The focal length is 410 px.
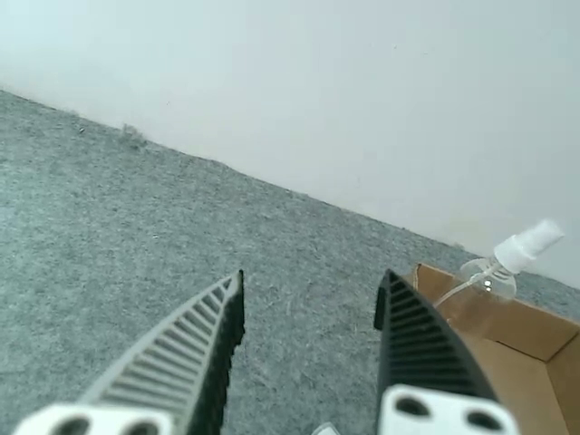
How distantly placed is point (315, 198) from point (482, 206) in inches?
7.51

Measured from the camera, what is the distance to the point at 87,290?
295 mm

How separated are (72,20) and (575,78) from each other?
0.486 m

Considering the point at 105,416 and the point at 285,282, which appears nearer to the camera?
the point at 105,416

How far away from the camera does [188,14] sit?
1.281 feet

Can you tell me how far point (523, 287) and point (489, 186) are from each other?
0.131 meters

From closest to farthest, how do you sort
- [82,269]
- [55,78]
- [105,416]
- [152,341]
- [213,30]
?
[105,416] → [152,341] → [82,269] → [213,30] → [55,78]

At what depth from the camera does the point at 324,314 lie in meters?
0.347

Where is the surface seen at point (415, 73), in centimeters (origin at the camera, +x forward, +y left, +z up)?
(39.5, -12.2, 14.0)

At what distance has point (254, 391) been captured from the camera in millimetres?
274

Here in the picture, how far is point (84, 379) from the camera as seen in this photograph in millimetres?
247

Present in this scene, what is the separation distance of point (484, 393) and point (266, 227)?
34.1 centimetres

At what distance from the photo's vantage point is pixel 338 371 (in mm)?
308

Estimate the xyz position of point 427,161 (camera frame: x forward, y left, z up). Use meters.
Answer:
(0.446, -0.151, 0.063)

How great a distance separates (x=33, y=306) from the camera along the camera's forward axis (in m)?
0.272

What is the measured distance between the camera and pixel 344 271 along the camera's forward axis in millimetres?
400

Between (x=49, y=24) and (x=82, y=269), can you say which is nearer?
(x=82, y=269)
